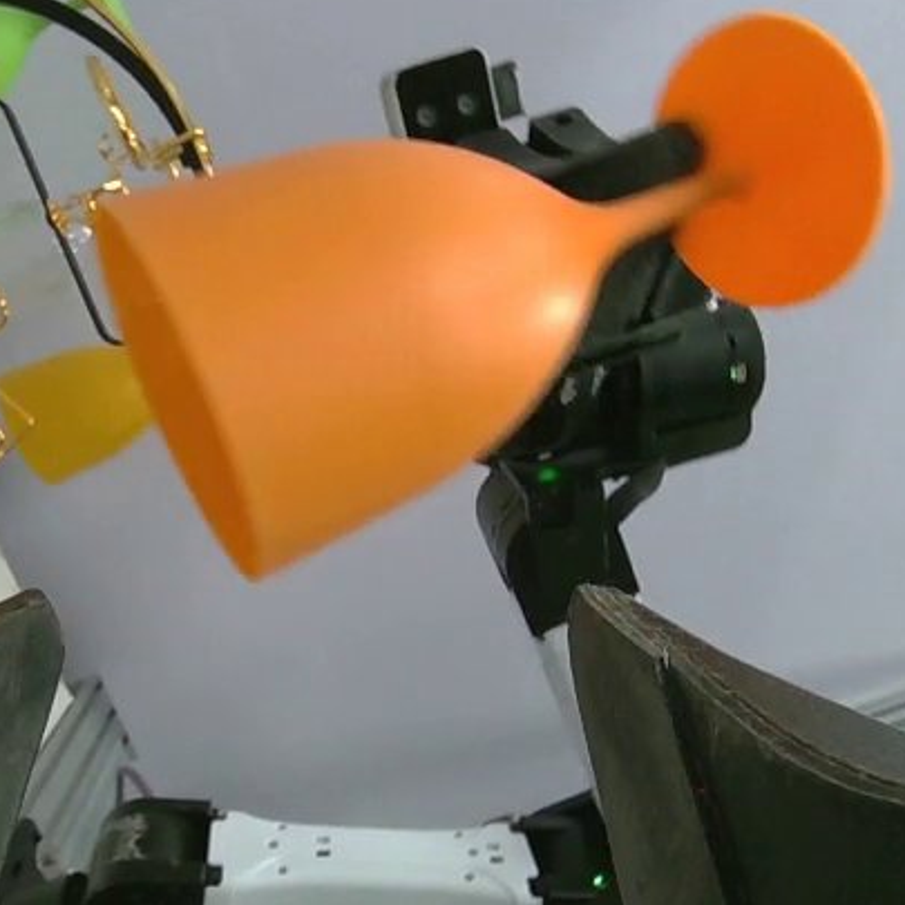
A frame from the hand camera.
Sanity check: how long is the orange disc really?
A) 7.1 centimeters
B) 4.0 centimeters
A)
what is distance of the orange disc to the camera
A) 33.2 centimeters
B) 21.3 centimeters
B)
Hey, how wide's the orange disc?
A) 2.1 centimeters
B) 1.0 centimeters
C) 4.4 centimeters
C)
